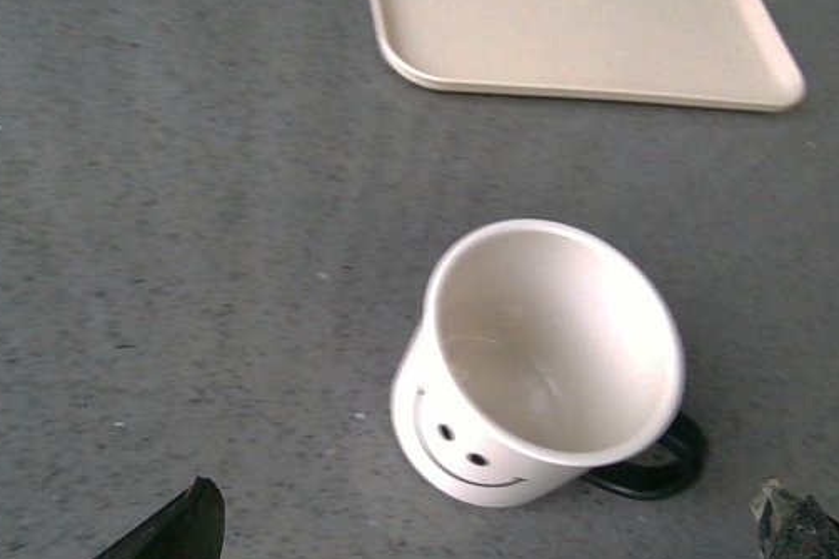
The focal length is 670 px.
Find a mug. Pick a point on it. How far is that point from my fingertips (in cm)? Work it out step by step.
Where the fingertips would meet: pixel (485, 506), depth ≈ 10.2 cm
Mug: pixel (541, 372), depth ≈ 31.8 cm
Ahead = object depth - fingertip depth = 31.8 - 10.2 = 21.6 cm
Right of the fingertips ≈ 4.5 cm
Down from the fingertips ≈ -1.8 cm
Total distance = √(ahead² + right² + down²) = √(21.6² + 4.5² + (-1.8)²) = 22.1 cm
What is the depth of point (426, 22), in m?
0.405
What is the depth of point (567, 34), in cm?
43.3
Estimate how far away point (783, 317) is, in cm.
37.7
